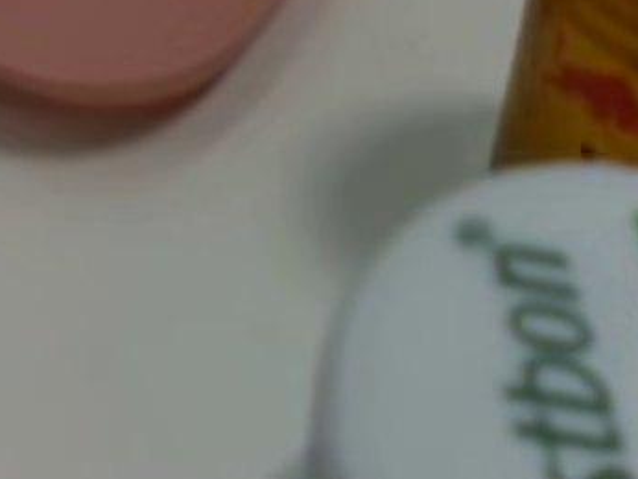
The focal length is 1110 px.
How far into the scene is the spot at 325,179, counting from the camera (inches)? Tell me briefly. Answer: Looks like 10 inches.
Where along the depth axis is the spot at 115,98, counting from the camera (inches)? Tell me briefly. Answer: Roughly 10 inches.
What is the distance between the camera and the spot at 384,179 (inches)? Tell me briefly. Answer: Around 10 inches.
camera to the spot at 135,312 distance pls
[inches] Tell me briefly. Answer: About 9 inches.
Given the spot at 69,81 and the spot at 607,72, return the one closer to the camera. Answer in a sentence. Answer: It looks like the spot at 607,72 is nearer.
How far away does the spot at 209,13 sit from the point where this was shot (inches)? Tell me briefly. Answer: Roughly 11 inches from the viewpoint.
